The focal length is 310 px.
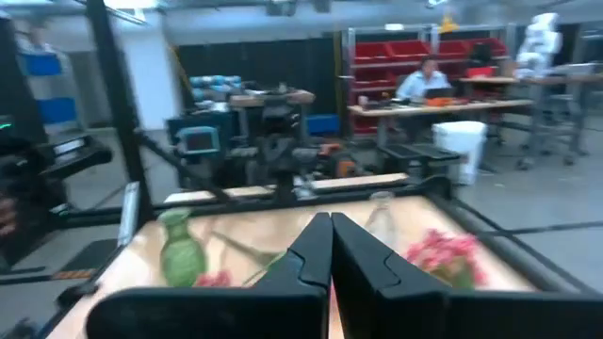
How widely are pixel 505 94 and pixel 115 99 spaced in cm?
412.0

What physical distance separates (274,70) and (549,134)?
3545mm

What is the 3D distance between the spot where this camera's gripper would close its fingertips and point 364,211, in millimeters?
658

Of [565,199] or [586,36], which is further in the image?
[586,36]

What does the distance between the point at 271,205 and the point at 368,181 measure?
1.020 feet

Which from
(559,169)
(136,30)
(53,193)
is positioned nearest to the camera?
(53,193)

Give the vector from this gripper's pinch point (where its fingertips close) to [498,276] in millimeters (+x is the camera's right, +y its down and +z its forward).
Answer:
(308, 153, 380)

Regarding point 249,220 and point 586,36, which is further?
point 586,36

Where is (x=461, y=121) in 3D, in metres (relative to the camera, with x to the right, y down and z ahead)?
(1.749, -0.551, 3.346)

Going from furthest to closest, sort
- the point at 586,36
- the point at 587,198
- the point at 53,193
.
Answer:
the point at 586,36
the point at 587,198
the point at 53,193

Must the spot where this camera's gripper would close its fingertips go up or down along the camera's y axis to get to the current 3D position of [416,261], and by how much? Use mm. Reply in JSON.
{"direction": "down", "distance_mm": 138}

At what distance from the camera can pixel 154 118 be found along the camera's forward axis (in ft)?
15.942

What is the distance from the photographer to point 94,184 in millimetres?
3716

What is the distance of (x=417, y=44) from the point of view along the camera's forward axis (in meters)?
4.184

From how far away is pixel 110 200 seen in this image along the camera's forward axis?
10.477 feet

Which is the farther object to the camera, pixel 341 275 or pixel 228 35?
pixel 228 35

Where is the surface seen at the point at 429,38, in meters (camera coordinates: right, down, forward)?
(1.771, -1.865, 4.244)

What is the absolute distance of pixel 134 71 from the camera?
15.464 feet

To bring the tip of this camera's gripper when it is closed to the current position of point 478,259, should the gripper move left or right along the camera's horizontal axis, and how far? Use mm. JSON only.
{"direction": "right", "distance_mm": 300}

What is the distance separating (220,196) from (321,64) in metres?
3.976

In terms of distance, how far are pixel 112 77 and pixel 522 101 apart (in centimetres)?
374.6

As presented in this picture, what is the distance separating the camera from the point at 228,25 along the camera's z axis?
447.6 cm

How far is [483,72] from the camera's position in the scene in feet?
12.971

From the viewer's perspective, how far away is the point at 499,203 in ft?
8.468

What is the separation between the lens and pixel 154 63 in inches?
184.84

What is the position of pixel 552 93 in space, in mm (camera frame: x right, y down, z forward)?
(2816, -870, 3396)

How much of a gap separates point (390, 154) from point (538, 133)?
2014 millimetres
